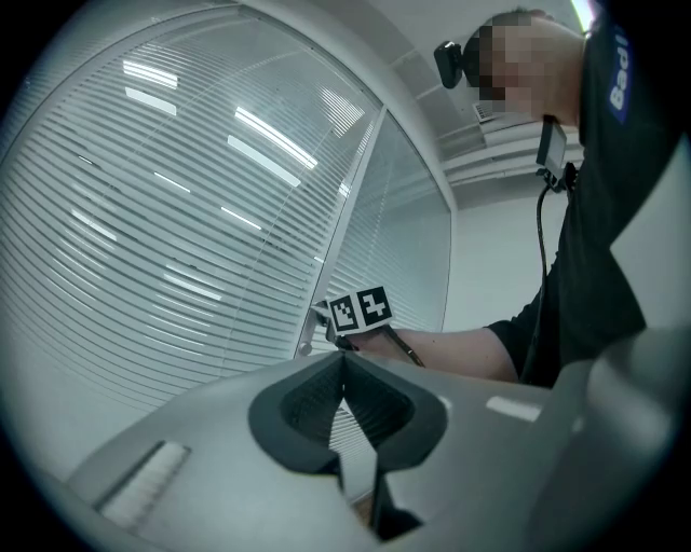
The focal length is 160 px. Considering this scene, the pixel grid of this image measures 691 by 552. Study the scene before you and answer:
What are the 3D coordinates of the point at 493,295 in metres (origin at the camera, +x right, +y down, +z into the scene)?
(0.962, 0.141, 0.843)

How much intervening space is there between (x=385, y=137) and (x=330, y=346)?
94.7cm

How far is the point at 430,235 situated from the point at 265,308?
2.980ft

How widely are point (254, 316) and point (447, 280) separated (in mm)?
1149

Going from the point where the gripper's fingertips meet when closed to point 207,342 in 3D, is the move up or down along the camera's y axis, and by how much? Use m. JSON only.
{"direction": "down", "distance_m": 0.085}

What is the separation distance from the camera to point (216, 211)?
27.6 centimetres

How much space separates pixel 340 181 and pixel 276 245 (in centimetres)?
29.4

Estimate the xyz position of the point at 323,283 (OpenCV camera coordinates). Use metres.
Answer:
(-0.059, 0.022, 0.417)

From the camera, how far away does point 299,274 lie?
1.315 feet

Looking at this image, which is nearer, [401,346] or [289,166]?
[401,346]

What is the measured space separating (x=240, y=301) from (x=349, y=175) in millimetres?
496

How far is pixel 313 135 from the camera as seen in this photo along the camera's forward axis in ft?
1.376

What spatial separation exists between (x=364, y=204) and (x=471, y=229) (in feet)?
3.807

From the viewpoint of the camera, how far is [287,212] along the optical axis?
38.0 cm

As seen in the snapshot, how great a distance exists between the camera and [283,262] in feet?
1.232

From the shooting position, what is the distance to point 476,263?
1.006m

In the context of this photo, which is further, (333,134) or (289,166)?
(333,134)

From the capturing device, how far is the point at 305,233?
410mm

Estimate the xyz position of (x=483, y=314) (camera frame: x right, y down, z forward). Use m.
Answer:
(0.870, 0.255, 0.842)

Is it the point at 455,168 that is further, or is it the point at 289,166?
the point at 455,168

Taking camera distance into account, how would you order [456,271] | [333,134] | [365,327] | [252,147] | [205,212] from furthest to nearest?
[456,271], [333,134], [252,147], [205,212], [365,327]

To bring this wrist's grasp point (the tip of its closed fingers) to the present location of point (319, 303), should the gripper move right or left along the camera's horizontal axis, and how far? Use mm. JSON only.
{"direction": "left", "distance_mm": 75}

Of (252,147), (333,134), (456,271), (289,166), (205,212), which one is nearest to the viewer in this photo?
(205,212)

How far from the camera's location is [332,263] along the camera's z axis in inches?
17.10

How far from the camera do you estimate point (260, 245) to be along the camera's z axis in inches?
13.43

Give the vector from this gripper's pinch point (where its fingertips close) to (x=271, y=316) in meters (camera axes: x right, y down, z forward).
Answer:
(-0.181, 0.045, 0.242)

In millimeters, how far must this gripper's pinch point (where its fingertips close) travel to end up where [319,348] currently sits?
348
